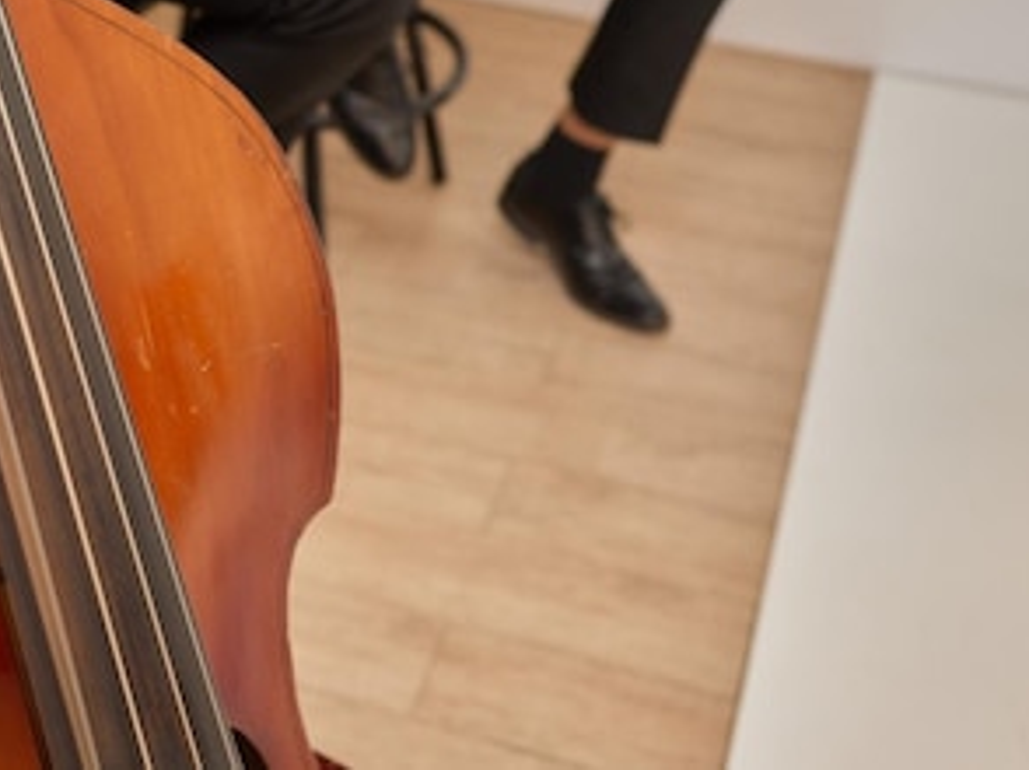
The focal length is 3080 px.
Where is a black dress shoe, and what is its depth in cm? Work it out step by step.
Pixel: (586, 257)
Edges: (509, 183), (663, 330)
Span in the image = sqrt((663 - 509)**2 + (330 - 183)**2) = 213 px
Real span ~ 21.4 cm
Depth = focal length * real span / span in the image = 3080 * 21.4 / 213 = 309.4 cm
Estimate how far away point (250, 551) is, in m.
1.88
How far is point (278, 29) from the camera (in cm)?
265.5
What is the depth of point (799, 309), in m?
3.08
